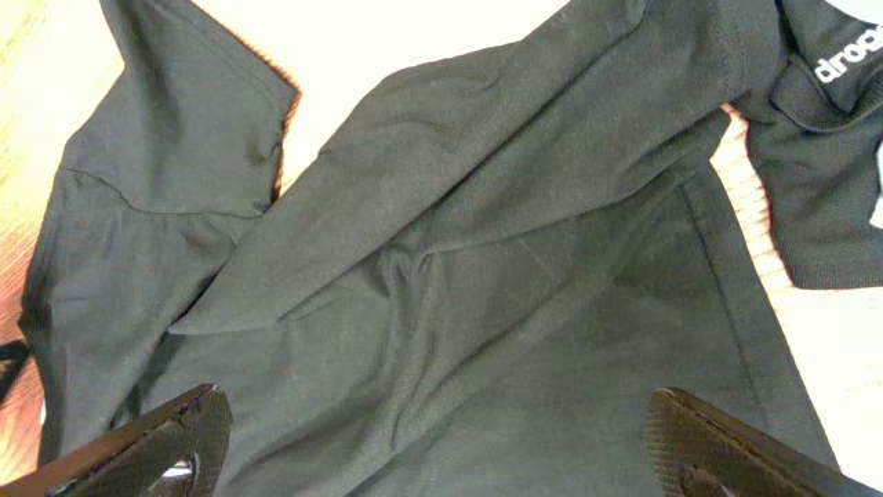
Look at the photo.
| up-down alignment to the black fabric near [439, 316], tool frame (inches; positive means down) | 3.1 |
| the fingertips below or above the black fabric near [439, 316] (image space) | below |
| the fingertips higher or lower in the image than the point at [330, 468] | higher |
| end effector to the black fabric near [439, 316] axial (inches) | 6.0 |
